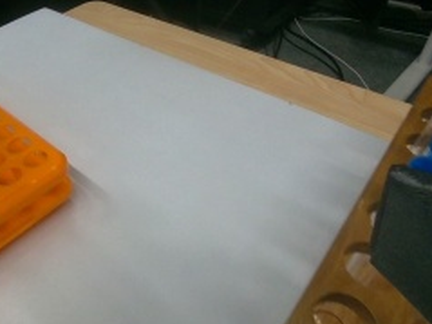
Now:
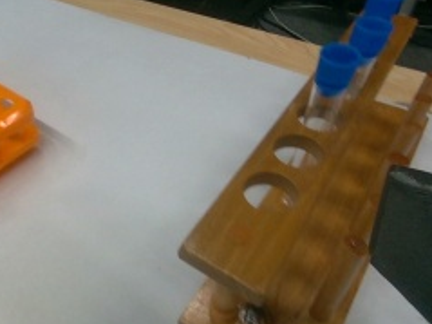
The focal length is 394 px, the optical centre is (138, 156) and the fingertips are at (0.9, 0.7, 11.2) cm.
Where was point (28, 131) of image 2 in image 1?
[61, 184]
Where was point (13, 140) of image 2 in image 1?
[47, 195]
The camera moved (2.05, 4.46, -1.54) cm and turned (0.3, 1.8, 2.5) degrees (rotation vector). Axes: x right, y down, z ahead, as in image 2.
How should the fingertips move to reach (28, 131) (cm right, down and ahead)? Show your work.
In image 1: (61, 184)
Lens distortion: small
Corrected for the turn = (61, 184) rotated by (-0.3, -1.8, -2.5) degrees = (49, 190)
Parallax in y = 190 - 131 = 59 px
Pixels from centre = 190 - 156 = 34 px
Depth = (focal length · move down - pixels from centre · move ahead) / parallax = (394 · 4.46 - 34 · (-1.54)) / 59 = (1757.24 - (-52.36)) / 59 = 1809.6 / 59 = 30.7 cm
Right of the camera = (x - centre x) · depth / focal length = (28 - 138) · 30.7 / 394 = -8.6 cm
Down from the camera = (y - centre y) · depth / focal length = (131 - 156) · 30.7 / 394 = -1.9 cm
Offset = (right, down, depth) - fingertips = (-8.6, -1.9, 30.7) - (0.9, 0.7, 11.2) = (-9.5, -2.6, 19.5) cm
Between the fingers? no
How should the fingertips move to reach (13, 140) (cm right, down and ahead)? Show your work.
In image 1: (47, 195)
Lens distortion: small
Corrected for the turn = (47, 195) rotated by (-0.3, -1.8, -2.5) degrees = (36, 202)
Parallax in y = 202 - 140 = 62 px
Pixels from centre = 202 - 156 = 46 px
Depth = (focal length · move down - pixels from centre · move ahead) / parallax = (394 · 4.46 - 46 · (-1.54)) / 62 = (1757.24 - (-70.84)) / 62 = 1828.08 / 62 = 29.5 cm
Right of the camera = (x - centre x) · depth / focal length = (13 - 138) · 29.5 / 394 = -9.4 cm
Down from the camera = (y - centre y) · depth / focal length = (140 - 156) · 29.5 / 394 = -1.2 cm
Offset = (right, down, depth) - fingertips = (-9.4, -1.2, 29.5) - (0.9, 0.7, 11.2) = (-10.3, -1.9, 18.3) cm
Between the fingers? no
